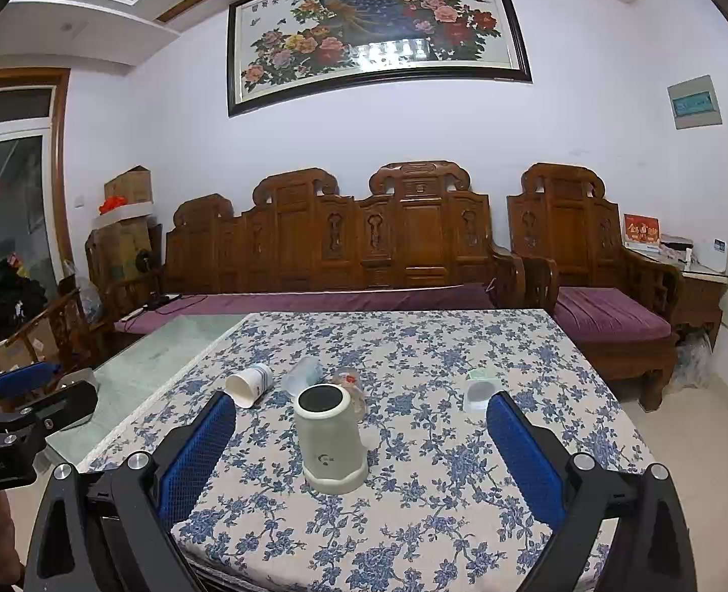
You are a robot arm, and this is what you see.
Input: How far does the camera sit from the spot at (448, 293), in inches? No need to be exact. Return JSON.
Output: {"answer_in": 56}
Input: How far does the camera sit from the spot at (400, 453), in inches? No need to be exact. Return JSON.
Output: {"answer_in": 16}
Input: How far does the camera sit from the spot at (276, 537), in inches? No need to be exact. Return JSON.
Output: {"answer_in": 11}
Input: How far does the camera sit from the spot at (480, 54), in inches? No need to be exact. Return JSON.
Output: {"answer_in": 49}
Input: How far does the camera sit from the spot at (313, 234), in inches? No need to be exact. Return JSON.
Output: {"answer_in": 66}
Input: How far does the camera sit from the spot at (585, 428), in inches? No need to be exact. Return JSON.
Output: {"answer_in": 15}
